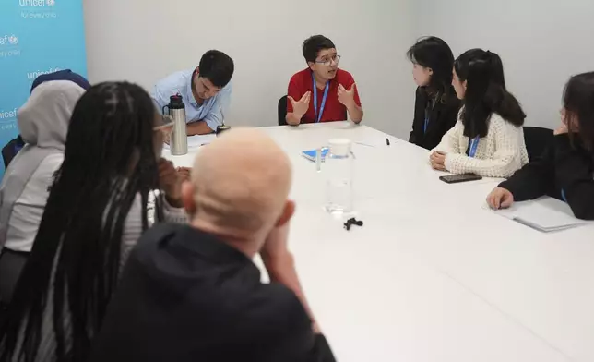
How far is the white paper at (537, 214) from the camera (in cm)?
198.4
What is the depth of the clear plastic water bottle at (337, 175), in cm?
217.6
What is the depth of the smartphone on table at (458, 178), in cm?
240.0
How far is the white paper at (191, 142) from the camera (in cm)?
310.5
